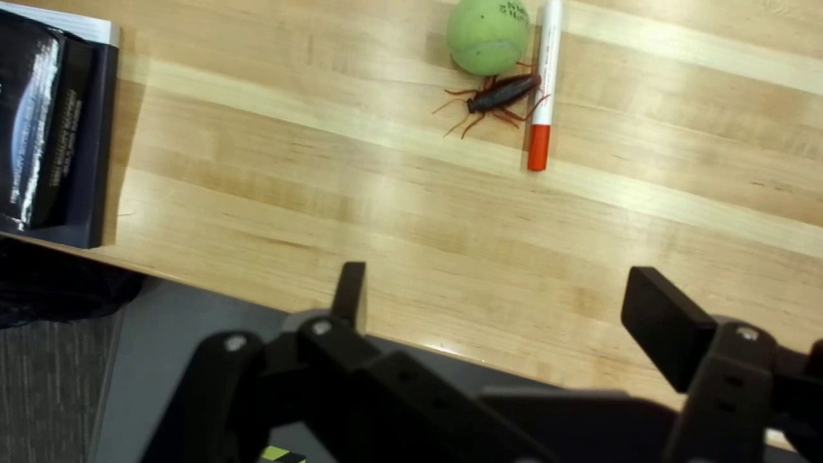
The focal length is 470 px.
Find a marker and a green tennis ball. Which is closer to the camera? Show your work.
Marker: at (550, 36), depth: about 38.7 cm
Green tennis ball: at (487, 36), depth: about 34.7 cm
Depths: 34.7 < 38.7
Closer: green tennis ball
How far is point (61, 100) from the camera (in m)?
0.394
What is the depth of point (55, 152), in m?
0.405
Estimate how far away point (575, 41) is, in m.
0.403
